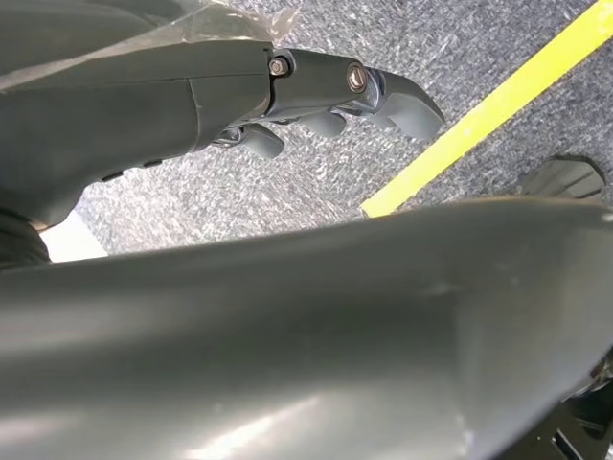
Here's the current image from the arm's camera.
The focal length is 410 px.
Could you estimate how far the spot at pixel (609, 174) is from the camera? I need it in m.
About 0.564 m from the camera.
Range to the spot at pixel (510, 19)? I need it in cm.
56.6 cm from the camera.
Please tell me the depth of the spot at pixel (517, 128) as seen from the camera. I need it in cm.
Approximately 61.2 cm.
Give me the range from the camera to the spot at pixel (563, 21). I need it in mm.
That's 532 mm.
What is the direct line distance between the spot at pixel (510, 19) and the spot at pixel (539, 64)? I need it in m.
Around 0.075 m.
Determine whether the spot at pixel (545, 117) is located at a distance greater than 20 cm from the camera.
Yes
